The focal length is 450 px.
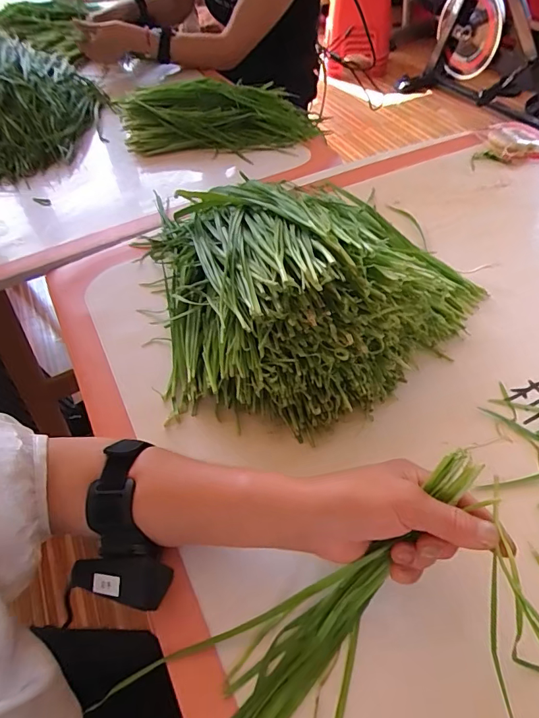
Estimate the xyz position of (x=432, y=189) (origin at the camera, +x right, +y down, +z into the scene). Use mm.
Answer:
(235, -244, 648)

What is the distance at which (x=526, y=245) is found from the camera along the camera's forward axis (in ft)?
1.83

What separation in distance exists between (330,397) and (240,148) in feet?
1.69

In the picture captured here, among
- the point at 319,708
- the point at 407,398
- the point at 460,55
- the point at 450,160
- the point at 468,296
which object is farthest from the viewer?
the point at 460,55

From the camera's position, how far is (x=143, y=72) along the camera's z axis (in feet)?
3.15

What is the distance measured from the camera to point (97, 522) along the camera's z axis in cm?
31.6

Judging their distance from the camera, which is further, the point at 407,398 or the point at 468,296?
the point at 468,296

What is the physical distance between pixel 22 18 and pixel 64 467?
1.15m

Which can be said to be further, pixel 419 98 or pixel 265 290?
pixel 419 98

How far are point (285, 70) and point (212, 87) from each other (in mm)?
449

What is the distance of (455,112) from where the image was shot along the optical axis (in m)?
2.26

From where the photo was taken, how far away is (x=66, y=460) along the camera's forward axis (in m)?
0.34

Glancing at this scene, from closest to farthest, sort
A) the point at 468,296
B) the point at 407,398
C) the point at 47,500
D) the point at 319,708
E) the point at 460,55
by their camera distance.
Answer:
the point at 319,708
the point at 47,500
the point at 407,398
the point at 468,296
the point at 460,55

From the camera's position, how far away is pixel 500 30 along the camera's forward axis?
86.11 inches

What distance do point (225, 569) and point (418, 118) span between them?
248.9 centimetres

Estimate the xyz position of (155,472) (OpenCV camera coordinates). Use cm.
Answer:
(-8.1, 8.1, 32.2)

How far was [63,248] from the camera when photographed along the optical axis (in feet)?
1.90

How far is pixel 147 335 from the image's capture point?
487 millimetres

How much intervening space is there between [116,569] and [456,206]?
59.4 cm

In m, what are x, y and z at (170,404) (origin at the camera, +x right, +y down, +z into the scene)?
(-0.094, 0.044, 0.430)

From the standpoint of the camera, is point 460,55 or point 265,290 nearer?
point 265,290

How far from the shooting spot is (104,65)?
3.131 feet

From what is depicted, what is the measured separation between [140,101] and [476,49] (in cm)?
222.4
